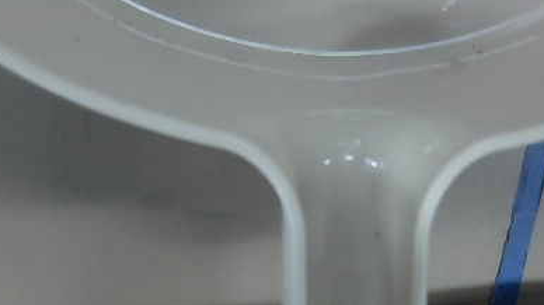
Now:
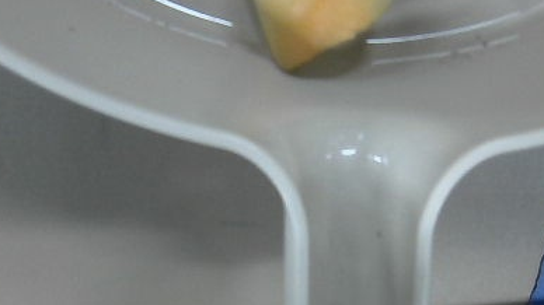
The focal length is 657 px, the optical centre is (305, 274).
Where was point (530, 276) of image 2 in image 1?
[494, 261]
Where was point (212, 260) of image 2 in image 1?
[193, 251]
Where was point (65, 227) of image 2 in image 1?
[53, 221]
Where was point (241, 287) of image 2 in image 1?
[221, 276]
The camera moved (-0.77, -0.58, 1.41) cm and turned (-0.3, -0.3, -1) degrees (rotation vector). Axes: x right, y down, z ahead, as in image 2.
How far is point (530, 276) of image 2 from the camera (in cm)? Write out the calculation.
Match in image 1: (494, 261)
Lens distortion: small
Without the rotation = (494, 261) rotated by (0.3, 0.3, 1) degrees = (498, 261)
Shift in x = 498 - 530 = -32 px
Pixels from centre = 498 - 305 = 193 px
Depth = (focal length × move right - pixels from centre × move ahead) / shift = (657 × (-0.77) - 193 × 1.41) / (-32) = (-505.89 - 272.13) / (-32) = -778.02 / (-32) = 24.3 cm
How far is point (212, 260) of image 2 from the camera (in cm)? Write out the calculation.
Match in image 1: (193, 251)
Lens distortion: small
Without the rotation = (193, 251) rotated by (0.3, 0.3, 1) degrees = (197, 246)
Shift in x = 197 - 212 = -15 px
Pixels from centre = 197 - 305 = -108 px
Depth = (focal length × move right - pixels from centre × move ahead) / shift = (657 × (-0.77) - (-108) × 1.41) / (-15) = (-505.89 - (-152.28)) / (-15) = -353.61 / (-15) = 23.6 cm
